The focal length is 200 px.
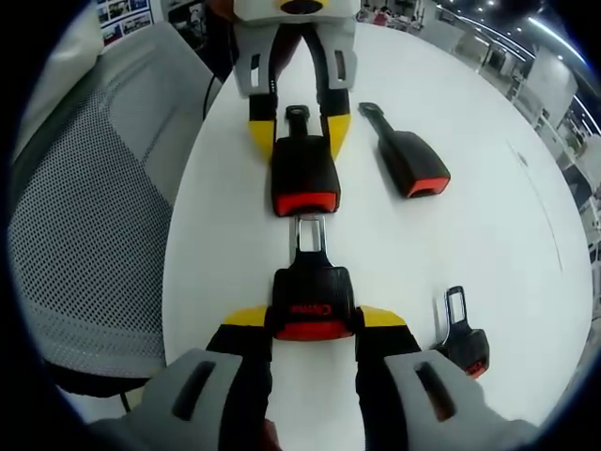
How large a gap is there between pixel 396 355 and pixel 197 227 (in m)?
0.172

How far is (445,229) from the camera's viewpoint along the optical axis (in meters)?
0.161

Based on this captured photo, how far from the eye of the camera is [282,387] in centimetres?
10.5

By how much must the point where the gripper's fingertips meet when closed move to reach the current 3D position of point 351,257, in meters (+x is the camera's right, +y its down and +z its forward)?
(0.031, -0.037, 0.024)

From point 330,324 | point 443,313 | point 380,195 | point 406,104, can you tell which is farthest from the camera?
point 406,104

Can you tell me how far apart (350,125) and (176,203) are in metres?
0.219

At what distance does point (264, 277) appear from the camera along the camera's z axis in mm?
142

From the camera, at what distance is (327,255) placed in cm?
15.0

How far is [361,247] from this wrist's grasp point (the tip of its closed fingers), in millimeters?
65

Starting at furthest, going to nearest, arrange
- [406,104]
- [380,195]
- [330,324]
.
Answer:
[406,104] → [380,195] → [330,324]

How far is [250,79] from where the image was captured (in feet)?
0.387

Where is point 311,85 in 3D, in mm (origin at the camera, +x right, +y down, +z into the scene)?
(8, -231, 269)

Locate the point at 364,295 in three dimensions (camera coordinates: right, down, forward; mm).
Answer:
(43, 51, 136)

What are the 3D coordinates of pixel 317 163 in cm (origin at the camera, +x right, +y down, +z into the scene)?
(0.9, -5.0, 15.3)

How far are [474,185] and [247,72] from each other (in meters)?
0.286

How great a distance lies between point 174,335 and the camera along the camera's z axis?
116 millimetres

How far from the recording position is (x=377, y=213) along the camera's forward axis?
0.167 m

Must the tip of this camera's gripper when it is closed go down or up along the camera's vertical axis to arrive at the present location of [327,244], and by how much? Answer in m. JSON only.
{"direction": "up", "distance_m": 0.047}

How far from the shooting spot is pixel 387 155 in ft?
0.584

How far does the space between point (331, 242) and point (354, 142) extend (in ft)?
0.409

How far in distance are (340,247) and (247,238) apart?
74 mm

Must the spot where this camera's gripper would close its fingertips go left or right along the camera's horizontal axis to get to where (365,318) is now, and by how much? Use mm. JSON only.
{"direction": "right", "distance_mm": 26}

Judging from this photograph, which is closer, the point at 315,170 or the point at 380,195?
the point at 315,170

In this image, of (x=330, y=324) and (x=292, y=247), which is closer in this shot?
(x=330, y=324)

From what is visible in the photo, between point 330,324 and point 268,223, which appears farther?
point 268,223

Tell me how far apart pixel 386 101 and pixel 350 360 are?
335 mm

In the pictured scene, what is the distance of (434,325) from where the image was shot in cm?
12.2
